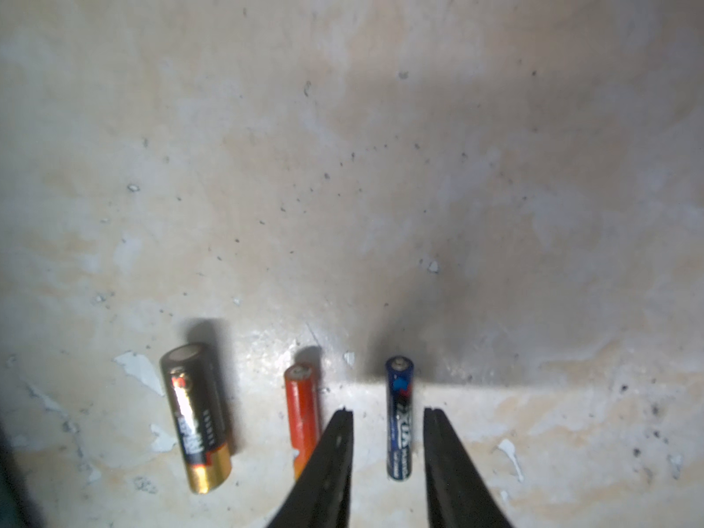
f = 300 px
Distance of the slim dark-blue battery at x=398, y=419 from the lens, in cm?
10.1
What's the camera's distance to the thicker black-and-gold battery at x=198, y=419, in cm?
10.4
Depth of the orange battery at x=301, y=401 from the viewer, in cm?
10.2
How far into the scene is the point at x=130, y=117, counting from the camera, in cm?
9.5
